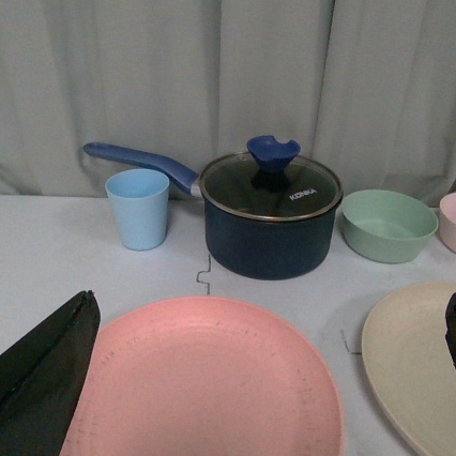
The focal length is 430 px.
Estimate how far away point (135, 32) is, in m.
0.49
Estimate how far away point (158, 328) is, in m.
0.42
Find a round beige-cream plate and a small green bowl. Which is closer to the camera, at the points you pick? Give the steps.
Round beige-cream plate: at (390, 337), depth ≈ 40.9 cm
Small green bowl: at (388, 226), depth ≈ 59.4 cm
Comparison: 40.9 < 59.4
Closer: round beige-cream plate
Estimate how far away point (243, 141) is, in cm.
57.1
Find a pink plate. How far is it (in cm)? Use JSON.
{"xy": [199, 376], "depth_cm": 38.7}
